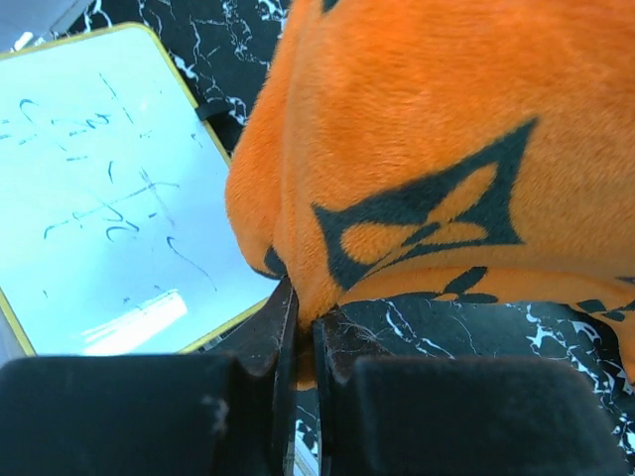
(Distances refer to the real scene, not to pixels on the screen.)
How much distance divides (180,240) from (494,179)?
28.0cm

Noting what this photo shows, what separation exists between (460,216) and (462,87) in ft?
0.112

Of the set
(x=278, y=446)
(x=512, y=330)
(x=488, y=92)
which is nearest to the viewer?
(x=278, y=446)

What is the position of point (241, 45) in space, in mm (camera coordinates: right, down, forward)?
(-67, -191, 378)

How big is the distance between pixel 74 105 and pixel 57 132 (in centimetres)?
2.9

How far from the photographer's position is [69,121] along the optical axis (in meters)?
0.326

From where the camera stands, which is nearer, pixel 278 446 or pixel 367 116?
pixel 278 446

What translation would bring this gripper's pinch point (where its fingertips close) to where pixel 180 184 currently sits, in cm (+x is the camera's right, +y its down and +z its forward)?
(-11.3, -6.8, 19.5)

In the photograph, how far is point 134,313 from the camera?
0.308m

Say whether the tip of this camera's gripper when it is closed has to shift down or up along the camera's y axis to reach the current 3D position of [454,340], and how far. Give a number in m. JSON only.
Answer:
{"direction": "down", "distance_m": 0.074}

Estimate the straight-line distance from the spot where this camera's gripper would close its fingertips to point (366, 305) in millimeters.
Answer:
234

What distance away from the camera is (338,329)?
0.093m

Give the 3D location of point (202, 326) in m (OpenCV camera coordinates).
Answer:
(-0.089, 0.072, 0.322)

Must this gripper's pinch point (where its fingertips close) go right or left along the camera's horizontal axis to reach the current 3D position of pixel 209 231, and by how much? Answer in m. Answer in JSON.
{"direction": "left", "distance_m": 0.087}

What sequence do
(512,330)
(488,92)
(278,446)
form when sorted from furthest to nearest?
1. (512,330)
2. (488,92)
3. (278,446)

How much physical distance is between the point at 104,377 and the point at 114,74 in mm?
388

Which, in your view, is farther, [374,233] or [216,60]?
[216,60]

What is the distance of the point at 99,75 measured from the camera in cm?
34.3

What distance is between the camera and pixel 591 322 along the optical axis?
0.336 meters

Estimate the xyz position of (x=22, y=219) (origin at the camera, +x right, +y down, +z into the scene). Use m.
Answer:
(-0.223, -0.016, 0.297)

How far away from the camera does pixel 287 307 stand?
11.0cm

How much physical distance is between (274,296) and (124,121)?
294mm

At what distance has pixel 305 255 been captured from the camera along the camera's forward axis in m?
0.110

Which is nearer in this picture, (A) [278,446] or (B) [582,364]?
(A) [278,446]

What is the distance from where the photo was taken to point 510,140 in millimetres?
101

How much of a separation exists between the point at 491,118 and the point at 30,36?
52.7 cm

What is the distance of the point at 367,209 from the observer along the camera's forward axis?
10.3cm
